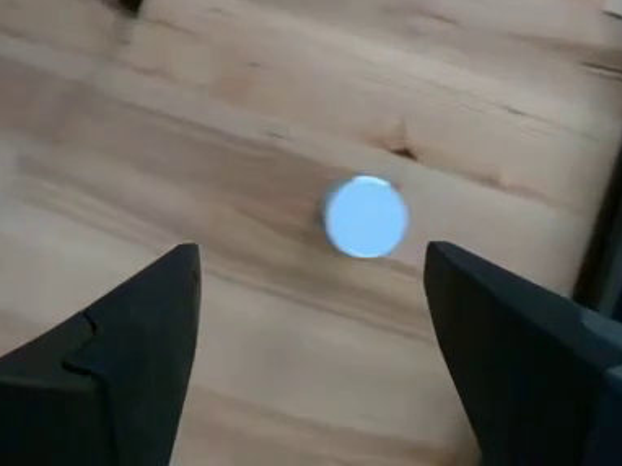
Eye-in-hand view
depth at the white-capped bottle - 18 centimetres
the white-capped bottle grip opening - 3 centimetres
